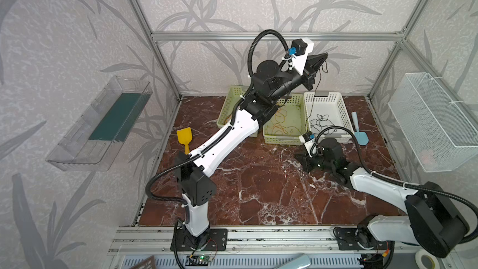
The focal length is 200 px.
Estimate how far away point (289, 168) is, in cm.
93.8
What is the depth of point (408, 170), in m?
0.97
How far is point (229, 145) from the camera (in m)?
0.50
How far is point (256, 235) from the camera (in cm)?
77.5
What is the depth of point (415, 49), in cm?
91.2
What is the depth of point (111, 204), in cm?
75.0
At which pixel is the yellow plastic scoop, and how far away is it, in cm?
(185, 135), 104.3 cm
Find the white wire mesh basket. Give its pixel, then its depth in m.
(436, 141), 0.785 m
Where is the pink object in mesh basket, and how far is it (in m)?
(427, 156), 0.743 m
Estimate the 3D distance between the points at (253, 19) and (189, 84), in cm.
56.2
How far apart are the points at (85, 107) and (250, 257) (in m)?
0.75
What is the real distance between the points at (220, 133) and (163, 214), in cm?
56.2
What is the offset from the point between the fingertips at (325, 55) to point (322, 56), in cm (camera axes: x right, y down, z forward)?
-1.4, 0.6, -1.4
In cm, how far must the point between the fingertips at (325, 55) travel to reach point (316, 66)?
3.9
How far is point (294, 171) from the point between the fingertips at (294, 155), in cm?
10.8
